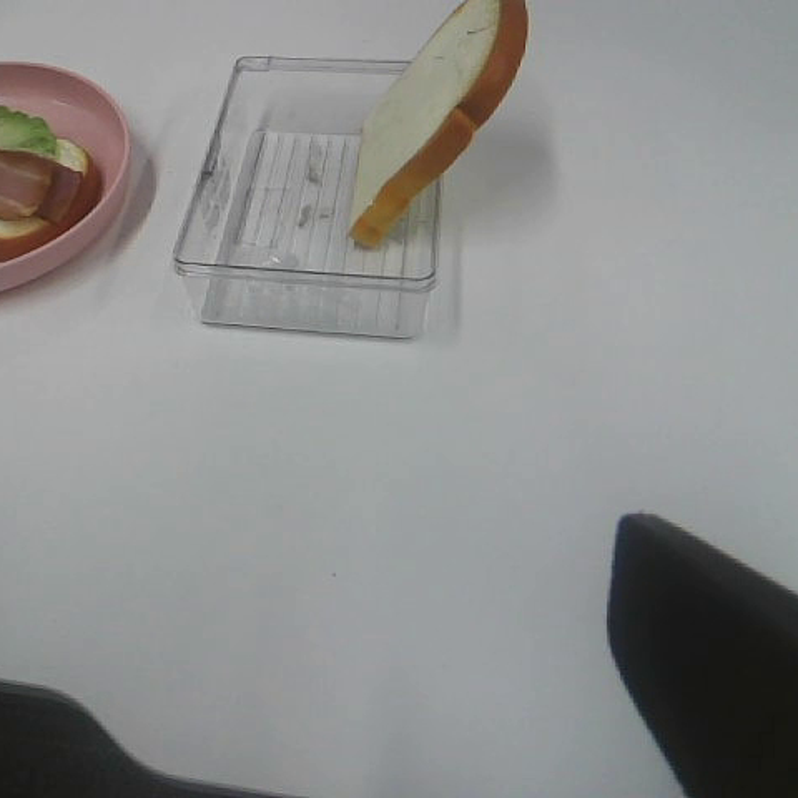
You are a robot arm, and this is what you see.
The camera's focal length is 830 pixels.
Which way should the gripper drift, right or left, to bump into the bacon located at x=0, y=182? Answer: Left.
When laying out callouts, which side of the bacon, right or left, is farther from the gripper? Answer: Left.
